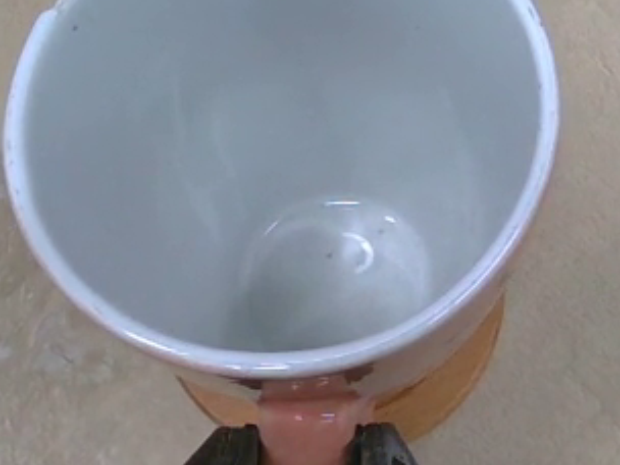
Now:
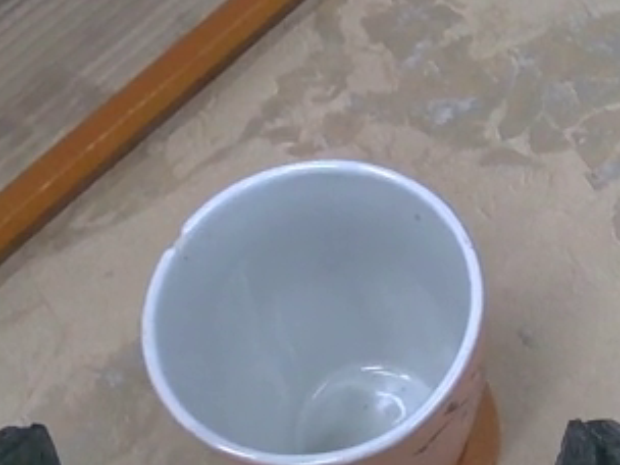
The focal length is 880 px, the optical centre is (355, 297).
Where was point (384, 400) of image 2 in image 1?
[351, 245]
